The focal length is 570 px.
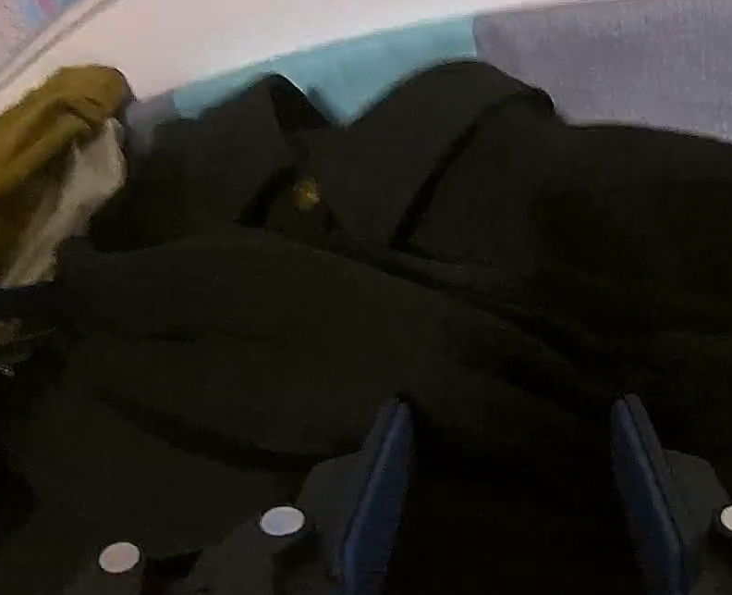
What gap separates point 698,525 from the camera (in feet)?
0.237

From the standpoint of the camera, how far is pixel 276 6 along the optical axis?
323 millimetres

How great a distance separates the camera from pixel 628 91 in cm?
23.1

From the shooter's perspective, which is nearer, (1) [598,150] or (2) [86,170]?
(1) [598,150]

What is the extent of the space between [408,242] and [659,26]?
0.510 ft

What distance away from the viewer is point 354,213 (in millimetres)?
192

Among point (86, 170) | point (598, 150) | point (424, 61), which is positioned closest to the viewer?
point (598, 150)

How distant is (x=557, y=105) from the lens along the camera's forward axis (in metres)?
0.254

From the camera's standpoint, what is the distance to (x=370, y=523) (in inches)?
3.52

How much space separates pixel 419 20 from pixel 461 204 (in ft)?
0.513

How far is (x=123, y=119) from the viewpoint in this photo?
44.9 cm

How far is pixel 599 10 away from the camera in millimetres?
225

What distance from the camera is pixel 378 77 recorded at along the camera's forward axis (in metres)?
0.306

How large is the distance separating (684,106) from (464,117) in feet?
0.363

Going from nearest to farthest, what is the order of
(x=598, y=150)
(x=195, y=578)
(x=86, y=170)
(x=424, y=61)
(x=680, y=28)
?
(x=195, y=578), (x=598, y=150), (x=680, y=28), (x=424, y=61), (x=86, y=170)

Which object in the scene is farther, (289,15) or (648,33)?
(289,15)

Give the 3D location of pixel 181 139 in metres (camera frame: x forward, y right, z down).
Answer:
(0.280, -0.098, -0.078)

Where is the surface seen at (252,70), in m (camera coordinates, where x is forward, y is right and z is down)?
(0.367, -0.083, -0.149)

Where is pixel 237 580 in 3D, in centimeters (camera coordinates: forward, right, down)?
(7.1, -1.9, 3.8)

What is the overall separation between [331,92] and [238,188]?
12.5 centimetres

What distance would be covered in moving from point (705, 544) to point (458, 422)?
7.1cm

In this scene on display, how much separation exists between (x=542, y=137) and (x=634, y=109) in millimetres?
88
